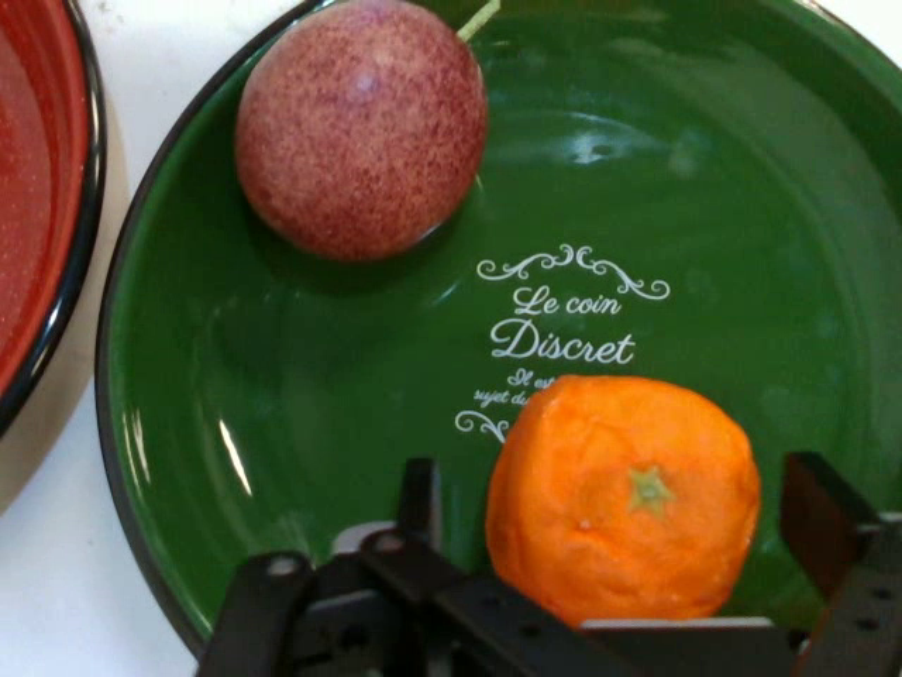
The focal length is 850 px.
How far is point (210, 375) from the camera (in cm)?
22.8
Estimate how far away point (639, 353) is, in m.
0.234
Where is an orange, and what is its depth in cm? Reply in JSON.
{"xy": [623, 495], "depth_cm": 17.6}
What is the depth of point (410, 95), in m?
0.198
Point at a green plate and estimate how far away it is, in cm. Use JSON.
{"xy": [733, 185], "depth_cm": 24.3}
